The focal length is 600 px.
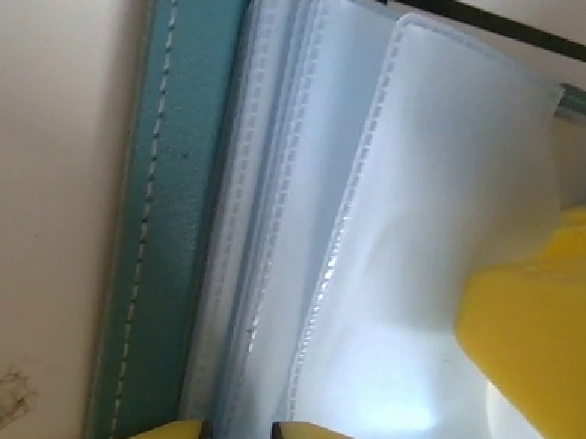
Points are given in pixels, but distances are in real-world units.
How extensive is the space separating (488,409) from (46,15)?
0.411ft

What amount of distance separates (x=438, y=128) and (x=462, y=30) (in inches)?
1.02

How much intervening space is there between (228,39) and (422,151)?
44 millimetres

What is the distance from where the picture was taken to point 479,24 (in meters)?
0.129

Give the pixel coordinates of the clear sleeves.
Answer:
(419, 228)

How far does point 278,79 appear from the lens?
0.091 m

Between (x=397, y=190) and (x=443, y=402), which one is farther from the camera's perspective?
(x=443, y=402)

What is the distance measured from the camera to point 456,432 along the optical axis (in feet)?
0.449

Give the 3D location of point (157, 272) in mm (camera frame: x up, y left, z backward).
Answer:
(-8, 20, -86)

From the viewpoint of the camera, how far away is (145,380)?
8.9 centimetres

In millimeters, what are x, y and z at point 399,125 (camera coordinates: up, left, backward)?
(16, -18, -107)

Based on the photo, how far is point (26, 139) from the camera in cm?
7.5

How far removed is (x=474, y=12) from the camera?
128 millimetres

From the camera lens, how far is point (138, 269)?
84 mm

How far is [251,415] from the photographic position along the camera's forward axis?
100mm

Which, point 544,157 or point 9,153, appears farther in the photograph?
point 544,157

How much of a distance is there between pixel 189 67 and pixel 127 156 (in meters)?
0.015

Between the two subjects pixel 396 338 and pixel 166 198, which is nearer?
pixel 166 198
